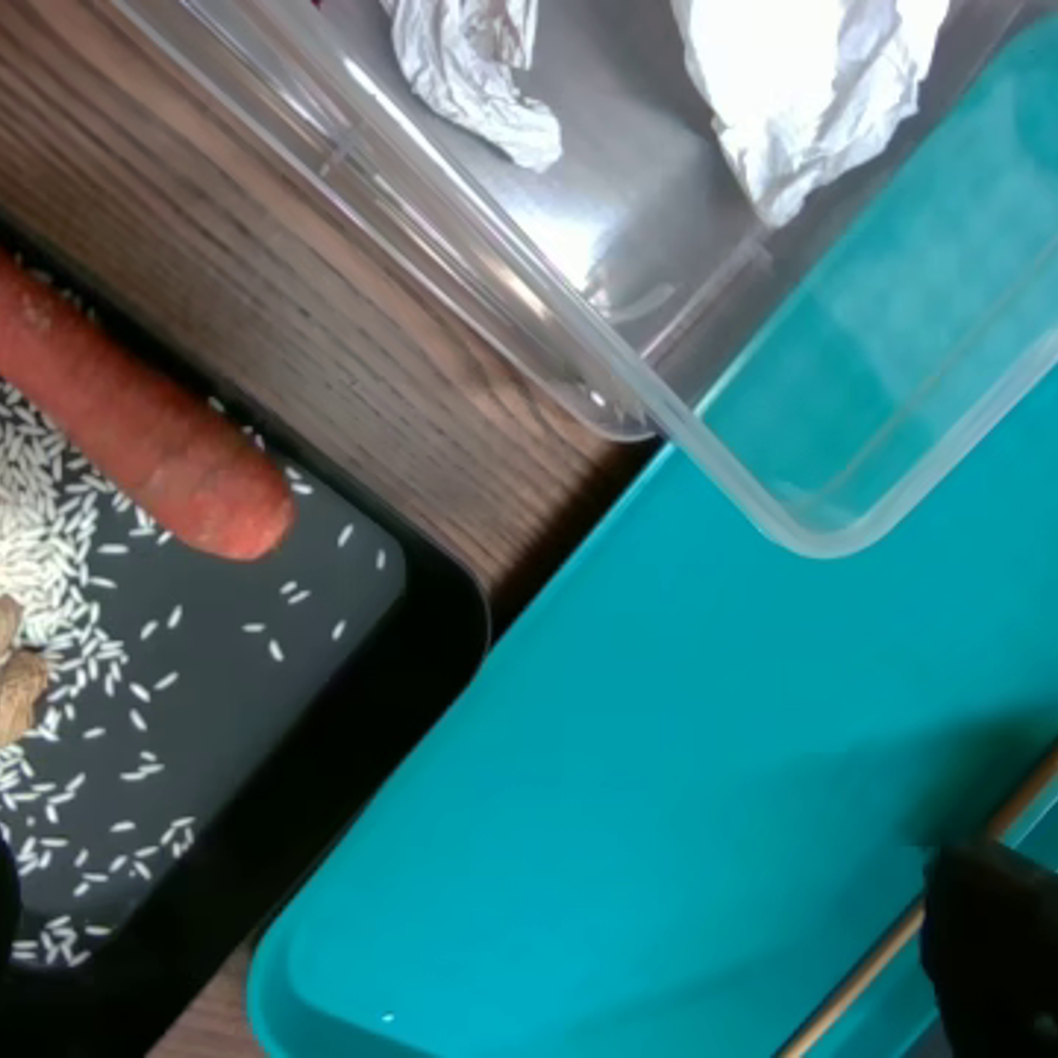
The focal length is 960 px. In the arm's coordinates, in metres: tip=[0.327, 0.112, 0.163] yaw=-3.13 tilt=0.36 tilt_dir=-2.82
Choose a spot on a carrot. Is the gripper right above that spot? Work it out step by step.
Carrot: pixel (139, 424)
Going straight down, the gripper lands at: (261, 476)
Offset right in the picture ≈ -0.026 m
Offset up in the picture ≈ 0.013 m
Picture right, in the arm's axes = (cos(yaw), sin(yaw)) = (cos(-3.13), sin(-3.13)) = (-1.000, -0.012)
Picture up, in the arm's axes = (-sin(yaw), cos(yaw)) = (0.012, -1.000)
Move = offset right × picture right + offset up × picture up = -0.026 × (-1.000, -0.012) + 0.013 × (0.012, -1.000) = (0.026, -0.013) m
Goal = tip + move = (0.327, 0.112) + (0.026, -0.013) = (0.353, 0.099) m
Length of the move = √(0.026² + (-0.013)²) = 0.029 m
Lined up (within 0.02 m)? 0.029 ≥ 0.02, so no
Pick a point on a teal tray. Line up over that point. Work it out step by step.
Teal tray: pixel (747, 718)
Going straight down, the gripper lands at: (261, 476)
Offset right in the picture ≈ 0.165 m
Offset up in the picture ≈ -0.111 m
Picture right, in the arm's axes = (cos(yaw), sin(yaw)) = (cos(-3.13), sin(-3.13)) = (-1.000, -0.012)
Picture up, in the arm's axes = (-sin(yaw), cos(yaw)) = (0.012, -1.000)
Move = offset right × picture right + offset up × picture up = 0.165 × (-1.000, -0.012) + (-0.111) × (0.012, -1.000) = (-0.166, 0.109) m
Goal = tip + move = (0.327, 0.112) + (-0.166, 0.109) = (0.161, 0.221) m
Length of the move = √((-0.166)² + 0.109²) = 0.199 m
Already lined up (within 0.02 m)? 0.199 ≥ 0.02, so no
